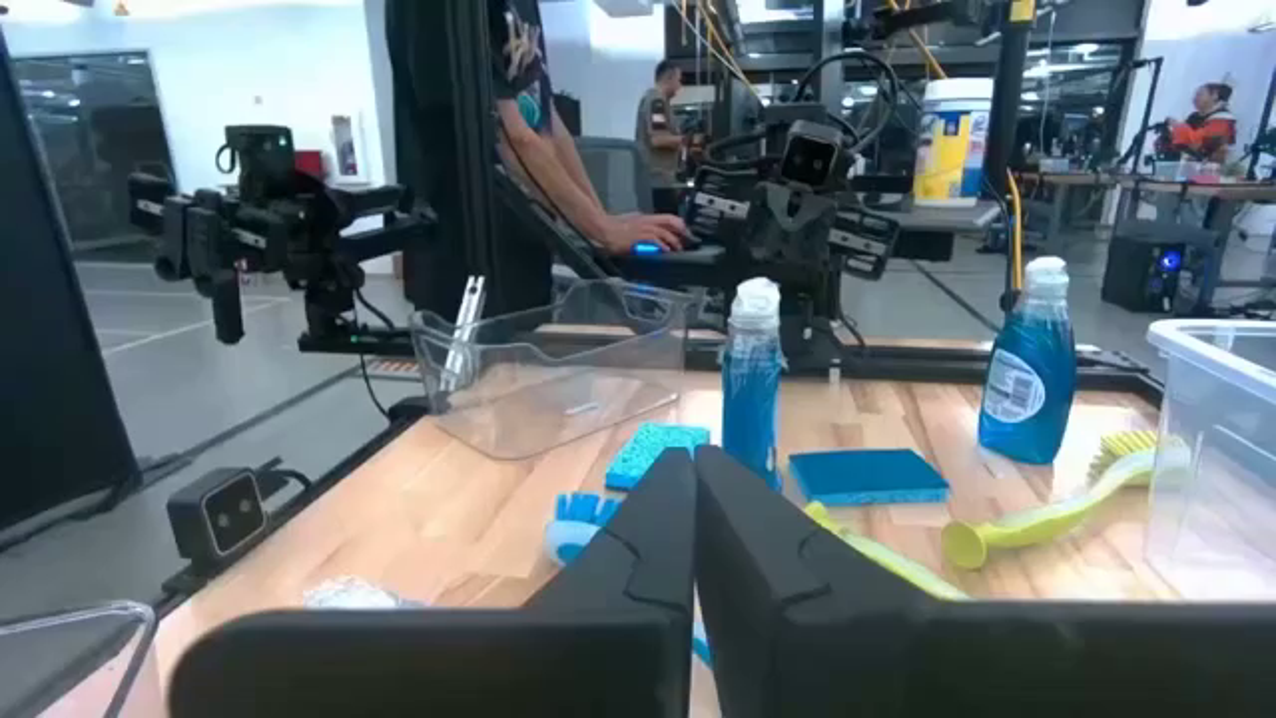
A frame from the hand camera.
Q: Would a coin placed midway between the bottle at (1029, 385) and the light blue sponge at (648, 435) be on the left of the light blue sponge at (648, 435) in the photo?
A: No.
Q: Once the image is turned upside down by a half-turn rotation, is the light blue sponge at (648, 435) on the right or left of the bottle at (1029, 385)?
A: Right.
